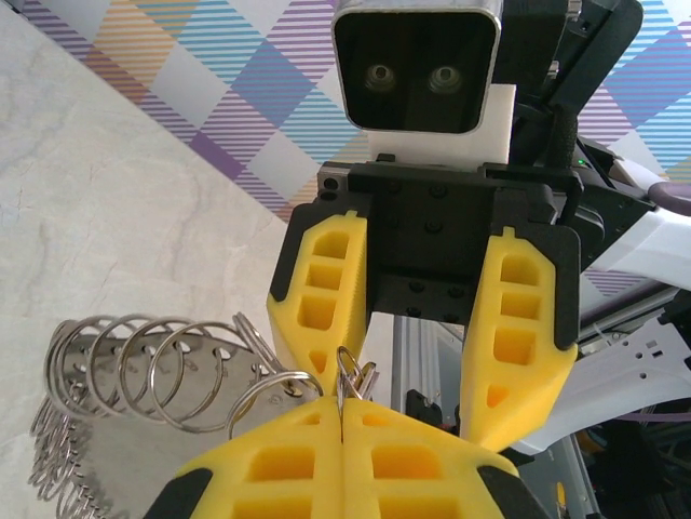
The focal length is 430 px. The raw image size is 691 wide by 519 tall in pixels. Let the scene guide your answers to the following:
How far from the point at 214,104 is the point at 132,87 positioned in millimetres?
123

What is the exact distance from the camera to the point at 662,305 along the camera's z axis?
27.72 inches

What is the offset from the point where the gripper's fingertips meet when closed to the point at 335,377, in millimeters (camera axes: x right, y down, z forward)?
(-2, -4, 21)

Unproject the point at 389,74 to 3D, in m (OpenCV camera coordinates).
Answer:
(0.014, -0.054, 0.122)

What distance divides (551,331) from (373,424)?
62 mm

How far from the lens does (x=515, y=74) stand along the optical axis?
0.12 metres

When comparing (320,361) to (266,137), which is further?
(266,137)

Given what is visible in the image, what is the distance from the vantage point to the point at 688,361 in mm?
363

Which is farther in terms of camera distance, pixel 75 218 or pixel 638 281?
pixel 638 281

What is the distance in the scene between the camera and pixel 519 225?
134 mm

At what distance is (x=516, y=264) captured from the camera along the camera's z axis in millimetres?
129

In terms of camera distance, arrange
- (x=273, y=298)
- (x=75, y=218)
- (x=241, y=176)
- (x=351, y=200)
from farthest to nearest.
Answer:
(x=241, y=176)
(x=75, y=218)
(x=351, y=200)
(x=273, y=298)

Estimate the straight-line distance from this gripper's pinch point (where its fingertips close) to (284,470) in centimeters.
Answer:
2.3

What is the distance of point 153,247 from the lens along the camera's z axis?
45.8cm

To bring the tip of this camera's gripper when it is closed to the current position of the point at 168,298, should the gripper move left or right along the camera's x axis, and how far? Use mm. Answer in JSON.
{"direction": "left", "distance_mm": 176}

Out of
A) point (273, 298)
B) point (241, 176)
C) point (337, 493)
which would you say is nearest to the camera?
point (337, 493)

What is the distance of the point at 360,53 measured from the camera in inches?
4.64

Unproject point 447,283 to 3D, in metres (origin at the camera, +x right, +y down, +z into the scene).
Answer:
(0.043, 0.009, 0.168)

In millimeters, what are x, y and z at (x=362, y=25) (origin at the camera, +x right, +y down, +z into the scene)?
(6, -62, 110)

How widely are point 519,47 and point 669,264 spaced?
225mm

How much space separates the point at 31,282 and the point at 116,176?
0.17 metres

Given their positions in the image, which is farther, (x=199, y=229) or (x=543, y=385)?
(x=199, y=229)

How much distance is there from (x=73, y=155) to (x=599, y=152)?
0.49m

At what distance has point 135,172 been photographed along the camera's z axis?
0.50 meters

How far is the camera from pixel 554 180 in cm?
15.5

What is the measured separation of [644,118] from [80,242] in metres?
0.69

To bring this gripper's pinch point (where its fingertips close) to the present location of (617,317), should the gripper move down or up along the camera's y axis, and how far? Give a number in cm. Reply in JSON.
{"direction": "down", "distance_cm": 6.5}
